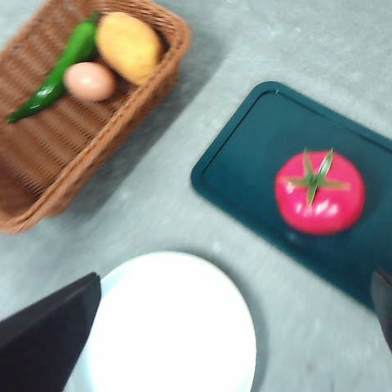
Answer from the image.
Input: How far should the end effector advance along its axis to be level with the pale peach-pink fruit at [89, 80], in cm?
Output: 32.3cm.
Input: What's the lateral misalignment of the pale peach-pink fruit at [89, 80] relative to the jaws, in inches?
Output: Roughly 6.4in to the left for the pale peach-pink fruit at [89, 80].
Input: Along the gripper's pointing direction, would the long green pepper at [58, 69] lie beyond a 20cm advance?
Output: yes
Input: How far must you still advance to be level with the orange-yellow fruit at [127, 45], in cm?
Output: It's 31.6cm.
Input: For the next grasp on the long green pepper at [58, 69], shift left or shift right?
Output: Left!
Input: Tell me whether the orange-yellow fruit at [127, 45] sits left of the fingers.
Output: yes
